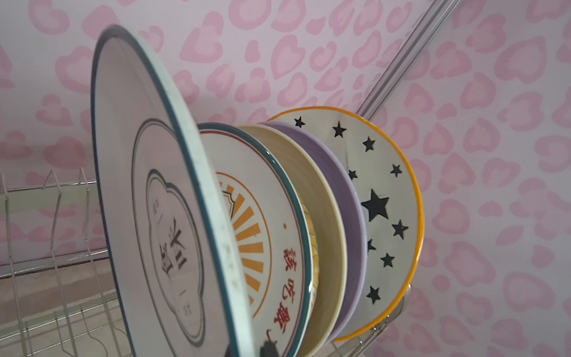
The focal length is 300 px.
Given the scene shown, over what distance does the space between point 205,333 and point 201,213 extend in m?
0.09

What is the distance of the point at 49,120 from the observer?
0.38 meters

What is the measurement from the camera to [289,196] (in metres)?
0.19

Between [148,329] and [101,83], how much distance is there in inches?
5.42

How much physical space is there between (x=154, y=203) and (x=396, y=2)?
0.63 m

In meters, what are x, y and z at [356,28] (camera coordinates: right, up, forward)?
(0.128, 0.266, 0.594)

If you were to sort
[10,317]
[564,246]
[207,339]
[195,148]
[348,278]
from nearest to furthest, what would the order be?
[195,148] → [207,339] → [348,278] → [10,317] → [564,246]

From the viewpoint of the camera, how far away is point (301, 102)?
65.5cm

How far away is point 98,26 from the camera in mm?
351

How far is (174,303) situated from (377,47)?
2.154ft

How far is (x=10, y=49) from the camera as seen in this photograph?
1.021ft

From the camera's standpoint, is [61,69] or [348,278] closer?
[348,278]

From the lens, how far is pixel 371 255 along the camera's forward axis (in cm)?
27.7

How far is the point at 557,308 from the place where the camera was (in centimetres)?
57.5

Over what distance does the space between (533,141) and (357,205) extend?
0.54 m

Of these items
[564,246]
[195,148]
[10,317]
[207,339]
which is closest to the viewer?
[195,148]

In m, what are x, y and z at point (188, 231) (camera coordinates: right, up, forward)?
(-0.043, -0.022, 0.125)

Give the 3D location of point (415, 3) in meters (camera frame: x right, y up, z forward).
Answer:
(0.251, 0.322, 0.637)

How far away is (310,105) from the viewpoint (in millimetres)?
673

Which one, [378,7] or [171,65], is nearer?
[171,65]

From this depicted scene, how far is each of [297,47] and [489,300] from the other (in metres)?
0.60

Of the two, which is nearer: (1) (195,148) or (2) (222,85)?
(1) (195,148)

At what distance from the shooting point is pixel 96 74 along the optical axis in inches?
5.52
